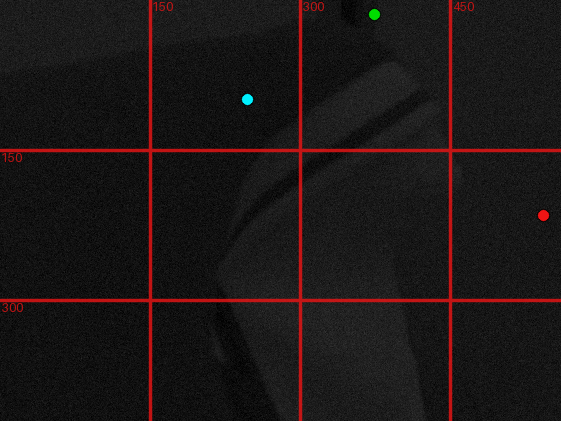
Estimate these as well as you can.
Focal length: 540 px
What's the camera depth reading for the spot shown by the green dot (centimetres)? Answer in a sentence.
The camera is separated from the spot shown by the green dot by 70.5 cm.

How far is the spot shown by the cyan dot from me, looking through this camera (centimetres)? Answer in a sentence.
The spot shown by the cyan dot lies at roughly 8.9 cm from the camera.

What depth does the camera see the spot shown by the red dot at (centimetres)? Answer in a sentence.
Along the camera's viewing axis, the spot shown by the red dot is 33.0 cm out.

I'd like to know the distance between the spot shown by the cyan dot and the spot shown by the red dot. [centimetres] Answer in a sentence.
Measured point to point, the spot shown by the cyan dot and the spot shown by the red dot are 28.5 cm apart.

